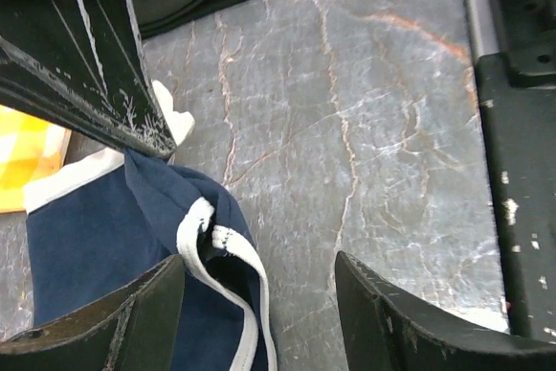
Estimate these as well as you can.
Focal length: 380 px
How far is it from the fingertips to the navy fabric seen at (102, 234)? Answer in a sentence.
The separation between the fingertips and the navy fabric measures 10.9 centimeters.
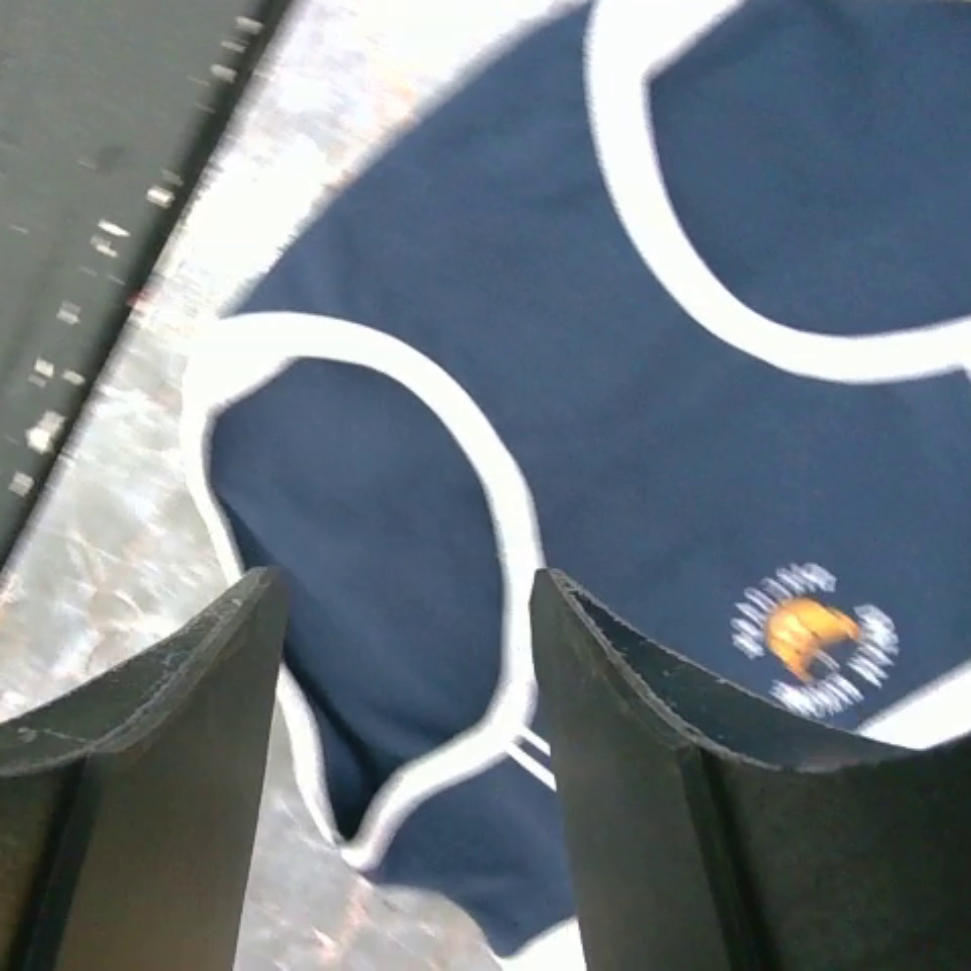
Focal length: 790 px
How far is it from the fingertips to the navy fabric seen at (862, 152)? Answer in a sentence.
The separation between the fingertips and the navy fabric seen at (862, 152) measures 14.4 centimeters.
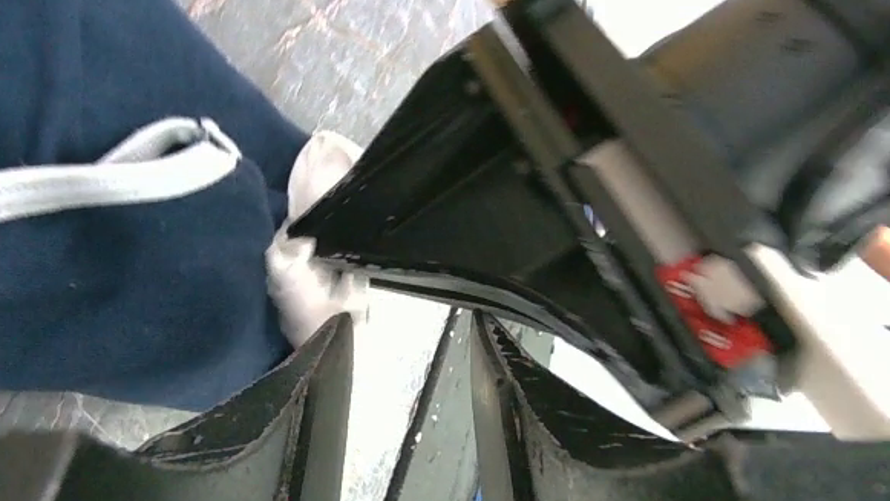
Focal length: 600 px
How far is it from the fingertips to the fabric seen at (57, 48)? Answer in a sentence.
The separation between the fingertips and the fabric seen at (57, 48) measures 10.0 centimeters.
